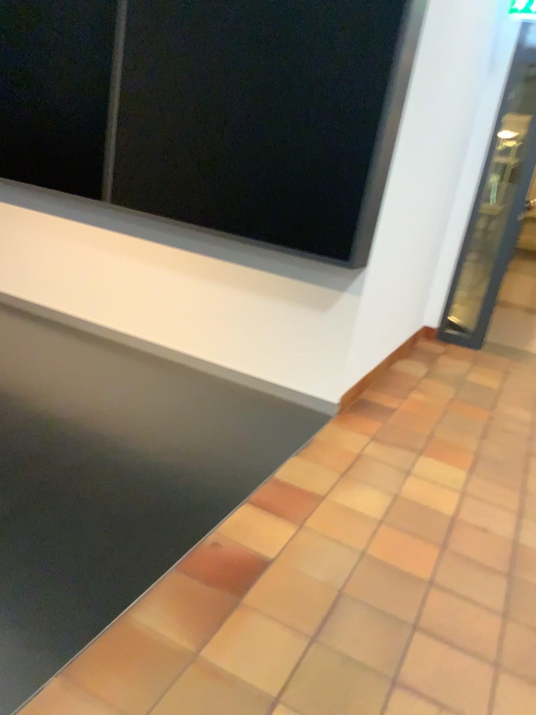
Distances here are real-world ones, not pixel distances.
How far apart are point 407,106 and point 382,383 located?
1.87 m

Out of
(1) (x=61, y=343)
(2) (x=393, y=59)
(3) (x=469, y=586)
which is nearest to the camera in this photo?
(3) (x=469, y=586)

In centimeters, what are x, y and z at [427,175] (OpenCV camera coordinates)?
(110, -119, 408)

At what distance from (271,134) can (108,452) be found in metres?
1.68

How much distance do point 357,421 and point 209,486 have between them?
122 centimetres

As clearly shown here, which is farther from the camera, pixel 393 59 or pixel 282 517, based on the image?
pixel 393 59

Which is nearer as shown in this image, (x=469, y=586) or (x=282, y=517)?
(x=469, y=586)

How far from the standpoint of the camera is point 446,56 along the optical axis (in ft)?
11.7

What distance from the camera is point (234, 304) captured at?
3.42 metres

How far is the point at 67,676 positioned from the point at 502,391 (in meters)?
3.60

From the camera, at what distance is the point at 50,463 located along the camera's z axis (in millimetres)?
2441

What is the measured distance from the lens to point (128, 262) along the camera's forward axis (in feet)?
12.1

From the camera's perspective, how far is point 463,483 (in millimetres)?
2904

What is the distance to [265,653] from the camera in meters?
1.68

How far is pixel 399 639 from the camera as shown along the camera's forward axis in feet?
5.98

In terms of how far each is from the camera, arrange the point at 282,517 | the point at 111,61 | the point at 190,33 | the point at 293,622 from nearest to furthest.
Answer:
the point at 293,622 < the point at 282,517 < the point at 190,33 < the point at 111,61

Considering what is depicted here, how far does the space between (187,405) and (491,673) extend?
77.5 inches

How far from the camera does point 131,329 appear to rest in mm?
3775

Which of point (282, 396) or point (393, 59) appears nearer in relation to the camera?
point (393, 59)

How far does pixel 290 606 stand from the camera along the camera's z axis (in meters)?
1.88

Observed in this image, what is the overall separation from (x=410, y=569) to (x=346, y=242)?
4.80ft

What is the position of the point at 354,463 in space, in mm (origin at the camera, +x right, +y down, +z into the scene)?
(429, 559, 2912)

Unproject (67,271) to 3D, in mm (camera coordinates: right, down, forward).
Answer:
(-1326, -522, 3936)
